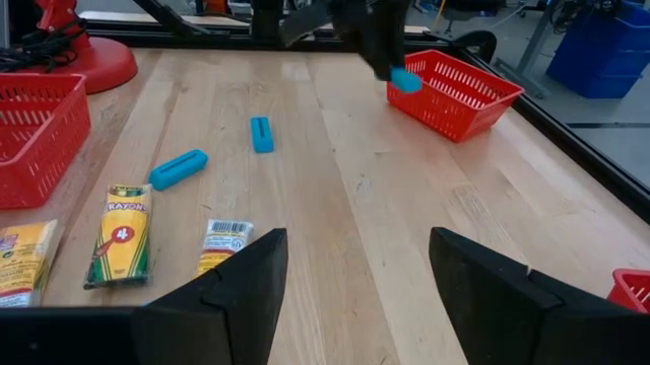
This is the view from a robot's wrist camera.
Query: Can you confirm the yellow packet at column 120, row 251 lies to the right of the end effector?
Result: no
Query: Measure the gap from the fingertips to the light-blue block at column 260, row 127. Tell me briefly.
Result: Approximately 297 mm.
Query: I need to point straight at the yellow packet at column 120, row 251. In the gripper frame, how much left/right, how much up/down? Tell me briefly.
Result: Move 156 mm to the left and 69 mm down.
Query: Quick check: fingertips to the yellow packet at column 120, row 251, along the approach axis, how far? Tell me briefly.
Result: Estimated 103 mm.
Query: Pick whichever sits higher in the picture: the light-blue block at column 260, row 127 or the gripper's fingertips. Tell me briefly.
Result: In the picture, the light-blue block at column 260, row 127 appears higher than the gripper's fingertips.
